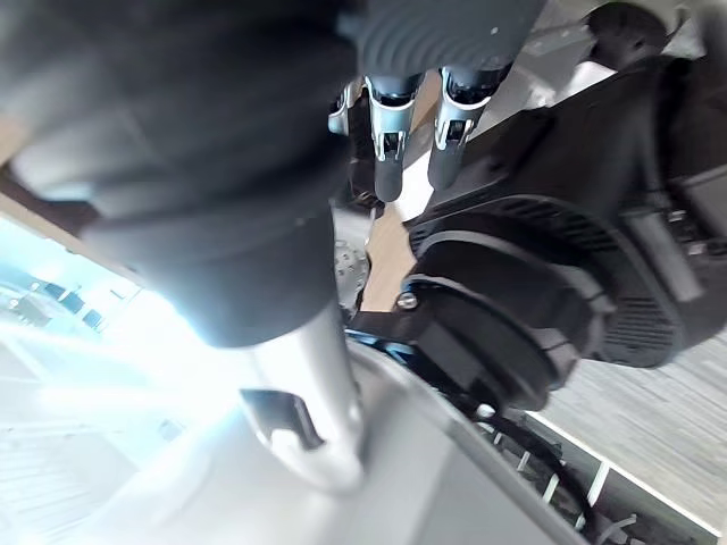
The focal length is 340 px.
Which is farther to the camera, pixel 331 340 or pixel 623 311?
pixel 623 311

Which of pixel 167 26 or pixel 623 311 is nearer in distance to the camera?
pixel 167 26

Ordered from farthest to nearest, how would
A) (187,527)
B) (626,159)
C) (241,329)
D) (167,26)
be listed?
1. (626,159)
2. (187,527)
3. (241,329)
4. (167,26)

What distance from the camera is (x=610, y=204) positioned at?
0.13 m

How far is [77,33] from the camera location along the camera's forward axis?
0.03 metres

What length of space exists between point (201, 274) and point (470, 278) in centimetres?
12.7

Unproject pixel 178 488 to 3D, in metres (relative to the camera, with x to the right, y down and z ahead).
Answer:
(-0.053, 0.061, 0.104)

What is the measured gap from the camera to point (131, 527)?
0.10m

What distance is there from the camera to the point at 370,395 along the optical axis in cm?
11.6

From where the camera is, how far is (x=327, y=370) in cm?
8.0

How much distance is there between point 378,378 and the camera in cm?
12.1

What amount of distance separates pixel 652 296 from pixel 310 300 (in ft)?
0.49

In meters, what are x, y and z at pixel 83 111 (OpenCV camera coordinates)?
(-0.031, -0.020, 0.039)

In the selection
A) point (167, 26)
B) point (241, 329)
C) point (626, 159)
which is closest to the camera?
point (167, 26)

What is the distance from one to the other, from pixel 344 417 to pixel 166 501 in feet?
0.20

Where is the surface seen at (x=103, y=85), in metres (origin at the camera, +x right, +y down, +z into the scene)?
(-0.027, -0.022, 0.037)

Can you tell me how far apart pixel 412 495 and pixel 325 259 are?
0.07 meters

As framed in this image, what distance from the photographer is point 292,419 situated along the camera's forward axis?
3.33 inches

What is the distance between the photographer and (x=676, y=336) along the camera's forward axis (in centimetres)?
14.8

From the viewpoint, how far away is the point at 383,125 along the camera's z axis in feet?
0.53

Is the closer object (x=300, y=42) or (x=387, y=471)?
(x=300, y=42)
